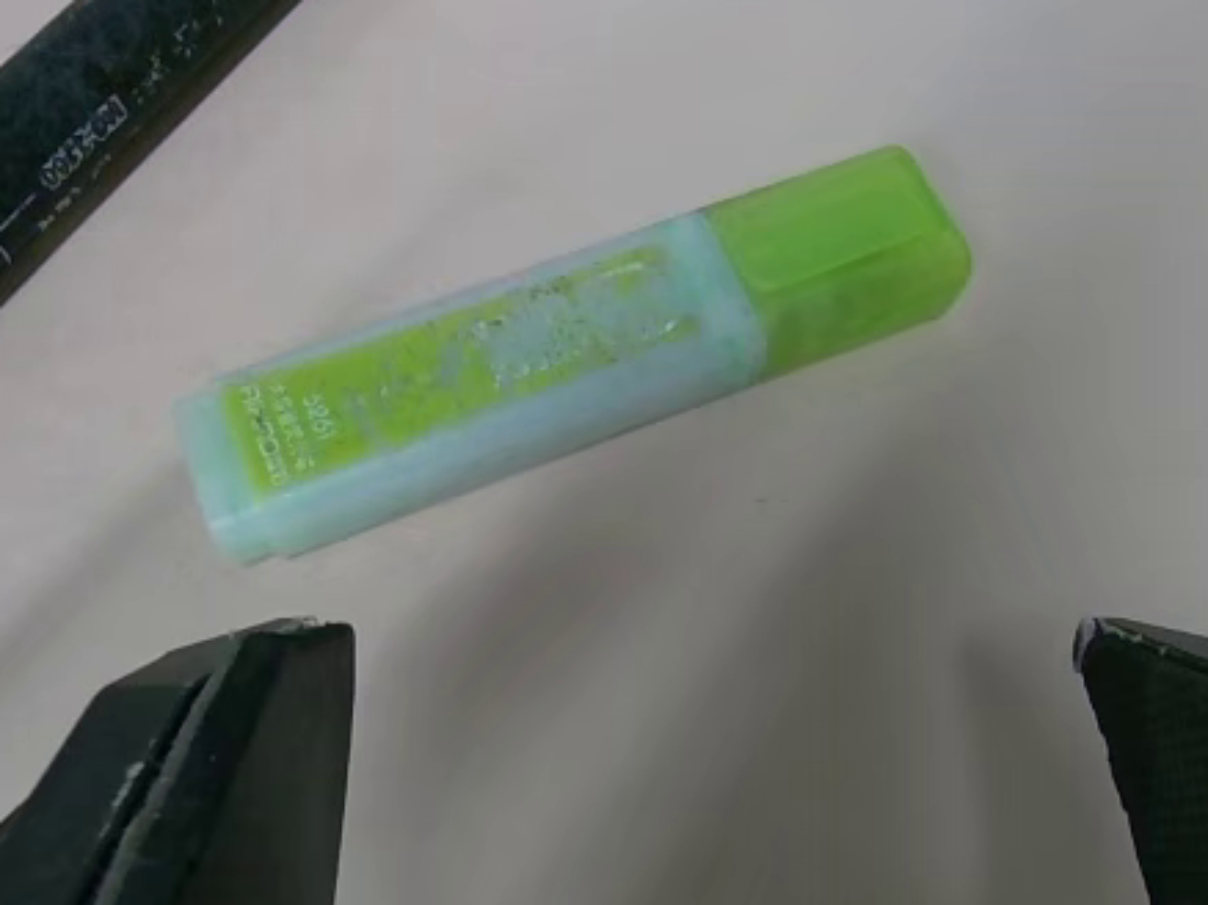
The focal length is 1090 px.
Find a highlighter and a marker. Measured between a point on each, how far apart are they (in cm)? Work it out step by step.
Highlighter: at (572, 351), depth ≈ 13.7 cm
Marker: at (92, 106), depth ≈ 14.6 cm
Offset in the image plane ≈ 7.4 cm
Depth offset = 14.6 − 13.7 = 0.9 cm
Straight-line distance = √(offset in the image plane² + depth offset²) = √(7.4² + 0.9²) = 7.5 cm
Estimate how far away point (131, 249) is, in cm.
15.4
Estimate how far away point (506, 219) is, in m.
0.159
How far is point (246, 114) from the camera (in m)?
0.164
